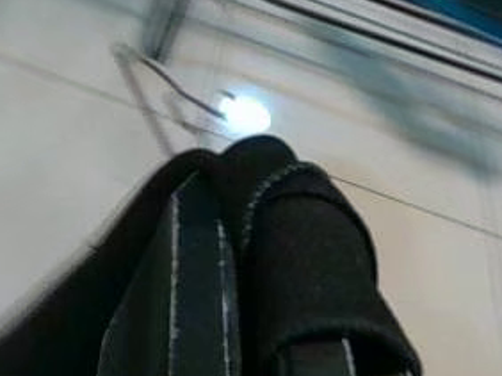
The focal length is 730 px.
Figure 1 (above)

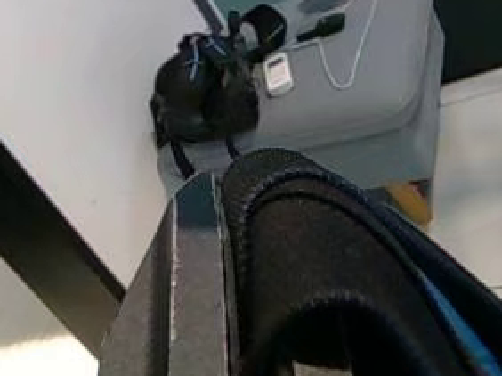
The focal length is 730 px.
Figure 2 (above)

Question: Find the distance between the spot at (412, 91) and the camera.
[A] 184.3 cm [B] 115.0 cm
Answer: B

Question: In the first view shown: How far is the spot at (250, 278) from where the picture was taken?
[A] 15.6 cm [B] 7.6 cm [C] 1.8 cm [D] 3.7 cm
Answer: B

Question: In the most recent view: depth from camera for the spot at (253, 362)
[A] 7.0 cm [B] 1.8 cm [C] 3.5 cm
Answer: A

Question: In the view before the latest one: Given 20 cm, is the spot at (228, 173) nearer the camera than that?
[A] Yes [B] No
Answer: A

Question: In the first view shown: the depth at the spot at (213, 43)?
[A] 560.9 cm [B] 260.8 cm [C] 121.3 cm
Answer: C

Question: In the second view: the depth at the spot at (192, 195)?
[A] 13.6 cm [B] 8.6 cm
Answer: B

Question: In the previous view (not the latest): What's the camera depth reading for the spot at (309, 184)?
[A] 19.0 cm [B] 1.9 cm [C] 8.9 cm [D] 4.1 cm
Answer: C

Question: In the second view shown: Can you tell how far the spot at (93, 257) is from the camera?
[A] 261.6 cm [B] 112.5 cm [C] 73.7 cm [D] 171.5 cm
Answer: B

